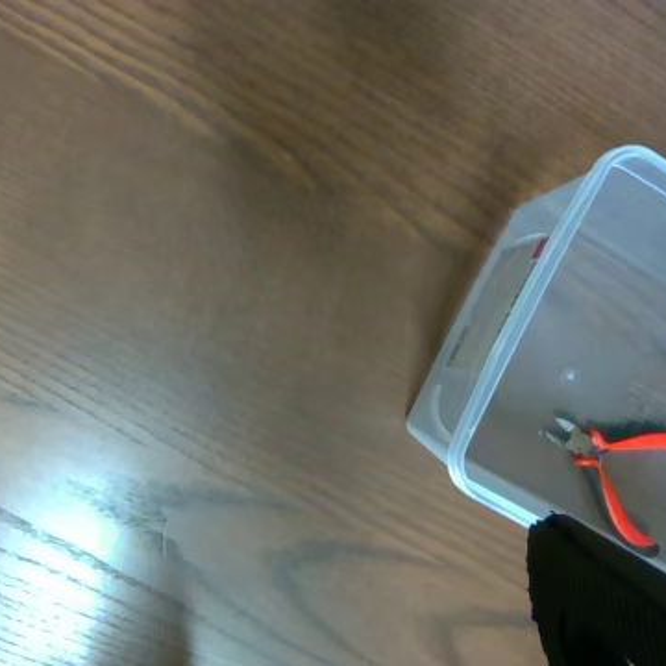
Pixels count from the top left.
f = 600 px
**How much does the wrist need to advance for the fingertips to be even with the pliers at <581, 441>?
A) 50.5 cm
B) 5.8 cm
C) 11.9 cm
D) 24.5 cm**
D)

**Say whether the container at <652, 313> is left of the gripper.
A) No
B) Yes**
A)

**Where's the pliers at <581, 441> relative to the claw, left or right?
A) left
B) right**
B)

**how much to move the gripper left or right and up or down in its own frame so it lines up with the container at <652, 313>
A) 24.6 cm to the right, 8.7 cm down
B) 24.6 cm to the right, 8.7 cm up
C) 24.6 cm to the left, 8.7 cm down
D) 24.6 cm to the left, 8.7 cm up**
A)

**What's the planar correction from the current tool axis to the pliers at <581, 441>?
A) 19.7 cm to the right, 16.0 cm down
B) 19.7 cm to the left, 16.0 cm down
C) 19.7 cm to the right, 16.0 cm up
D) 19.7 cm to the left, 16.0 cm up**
A)

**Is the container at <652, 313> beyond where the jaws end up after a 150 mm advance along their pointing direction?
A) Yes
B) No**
A)

